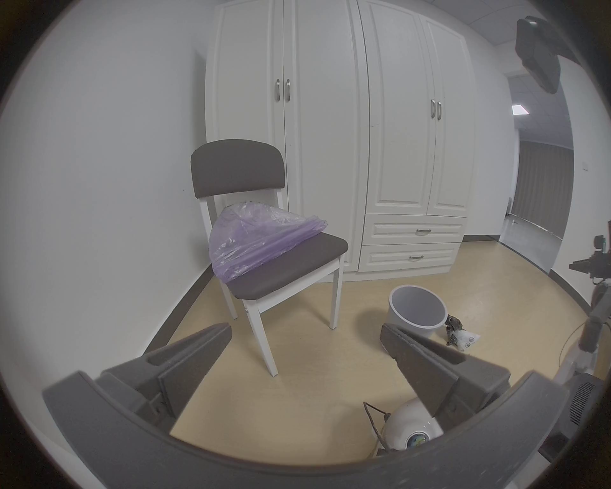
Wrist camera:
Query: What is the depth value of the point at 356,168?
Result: 73.3 cm.
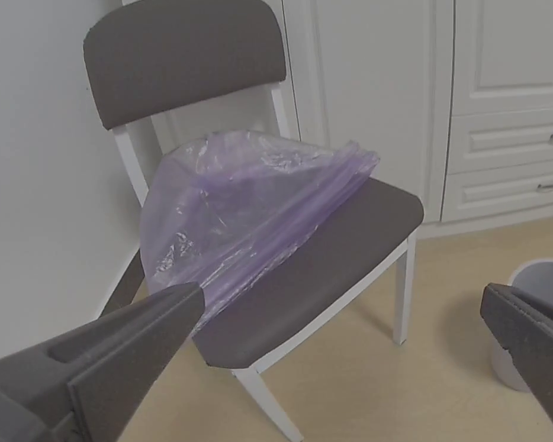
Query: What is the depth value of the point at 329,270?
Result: 39.7 cm.
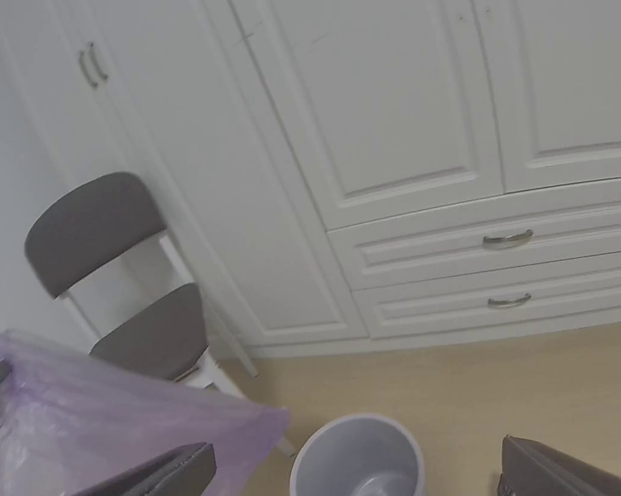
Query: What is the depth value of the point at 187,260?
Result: 92.4 cm.
